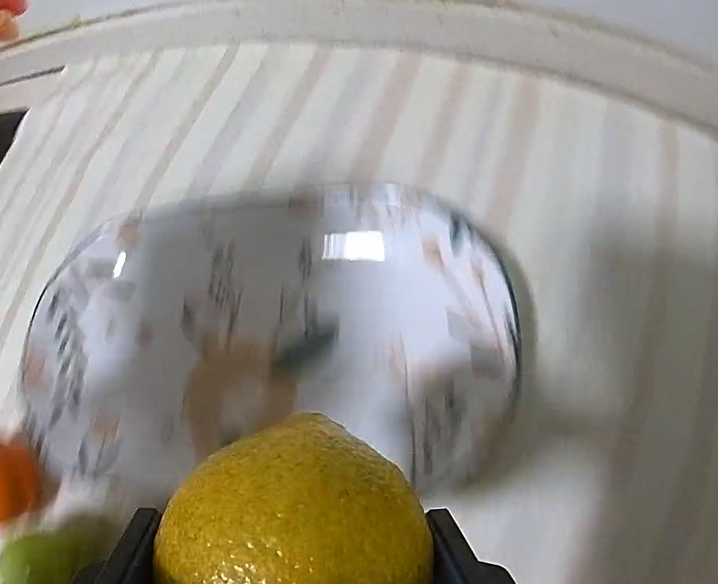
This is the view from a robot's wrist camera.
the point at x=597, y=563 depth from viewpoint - 19cm
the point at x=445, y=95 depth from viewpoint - 30cm
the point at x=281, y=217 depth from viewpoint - 26cm
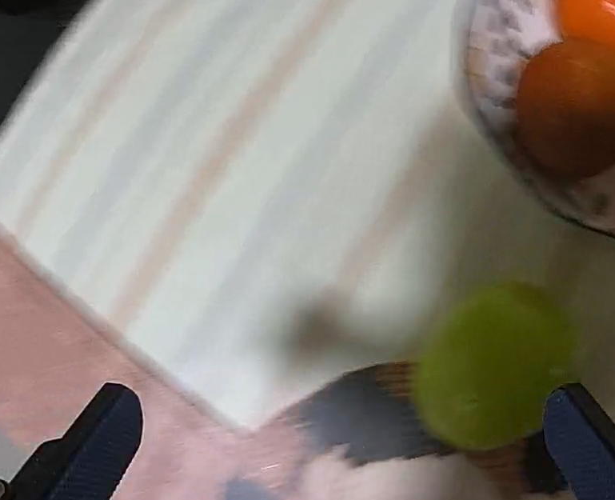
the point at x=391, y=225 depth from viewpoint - 21cm
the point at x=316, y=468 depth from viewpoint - 19cm
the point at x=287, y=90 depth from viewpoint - 23cm
